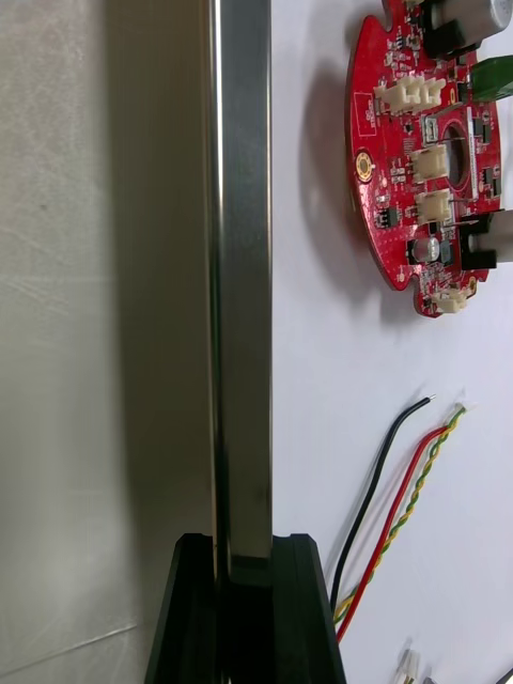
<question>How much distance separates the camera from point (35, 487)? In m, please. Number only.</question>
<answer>0.098</answer>
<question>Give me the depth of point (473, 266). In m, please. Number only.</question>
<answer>0.153</answer>
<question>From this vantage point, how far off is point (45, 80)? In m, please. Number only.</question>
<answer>0.089</answer>
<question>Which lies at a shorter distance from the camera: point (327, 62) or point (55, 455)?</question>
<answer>point (55, 455)</answer>
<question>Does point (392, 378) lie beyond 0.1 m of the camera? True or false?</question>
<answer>True.</answer>
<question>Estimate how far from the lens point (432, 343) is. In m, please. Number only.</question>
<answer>0.164</answer>
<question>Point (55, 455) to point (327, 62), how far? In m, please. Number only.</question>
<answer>0.131</answer>
